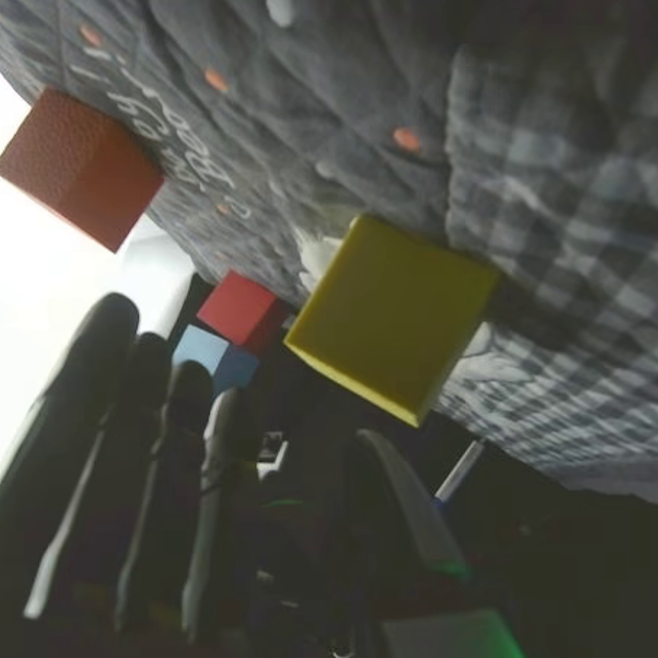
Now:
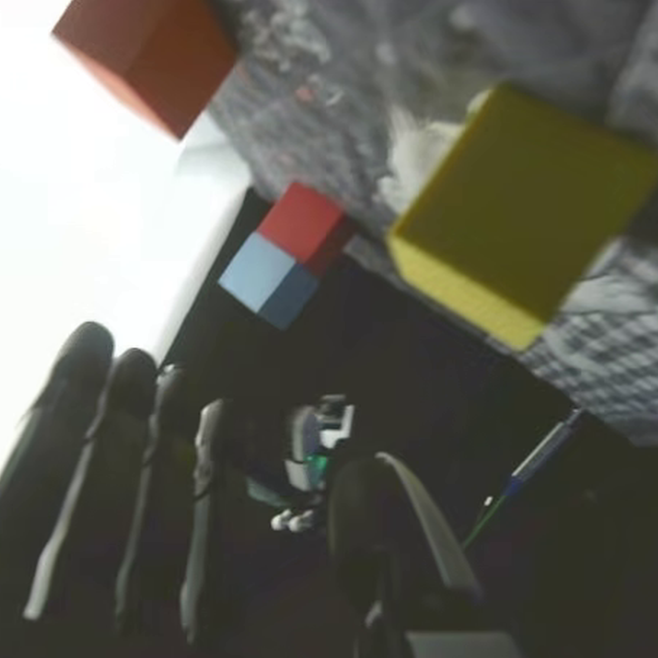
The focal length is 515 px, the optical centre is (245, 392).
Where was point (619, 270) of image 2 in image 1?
[497, 348]
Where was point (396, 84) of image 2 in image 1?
[289, 210]
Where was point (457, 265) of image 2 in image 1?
[341, 367]
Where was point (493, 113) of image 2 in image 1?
[360, 239]
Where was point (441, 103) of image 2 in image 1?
[326, 224]
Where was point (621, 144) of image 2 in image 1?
[460, 261]
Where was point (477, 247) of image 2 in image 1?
[357, 350]
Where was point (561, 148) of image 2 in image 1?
[416, 265]
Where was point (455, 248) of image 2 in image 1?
[339, 352]
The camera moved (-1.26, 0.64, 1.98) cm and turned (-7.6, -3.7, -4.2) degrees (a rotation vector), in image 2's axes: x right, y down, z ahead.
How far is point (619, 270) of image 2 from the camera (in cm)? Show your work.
Same point in image 1: (497, 348)
Lens distortion: too large to triangulate
Depth by eye: about 15.4 cm
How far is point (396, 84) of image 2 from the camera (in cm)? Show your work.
Same point in image 1: (289, 210)
Lens distortion: too large to triangulate
Depth by eye: about 14.4 cm
